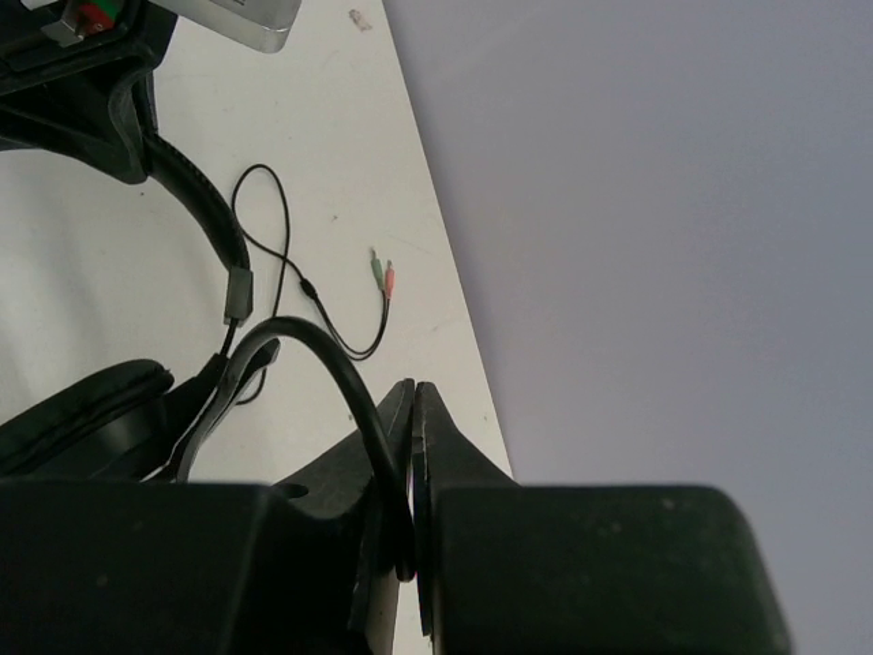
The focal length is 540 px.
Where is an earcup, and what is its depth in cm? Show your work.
Pixel: (107, 395)
Endpoints: (65, 389), (91, 433)
Span in pixels = sqrt((91 - 65)^2 + (433 - 389)^2) = 51 px
Actual span ≈ 2.1 cm
Distance = focal length * actual span / span in pixels = 540 * 2.1 / 51 = 22.2 cm
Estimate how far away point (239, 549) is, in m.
0.031
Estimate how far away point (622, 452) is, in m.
0.594
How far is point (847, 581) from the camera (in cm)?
47.4
